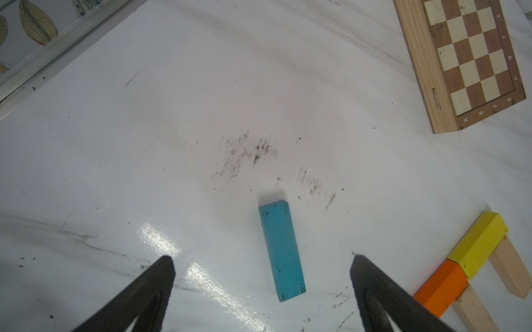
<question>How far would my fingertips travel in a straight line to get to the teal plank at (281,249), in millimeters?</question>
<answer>98 millimeters</answer>
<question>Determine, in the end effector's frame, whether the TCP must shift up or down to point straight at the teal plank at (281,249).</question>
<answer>down</answer>
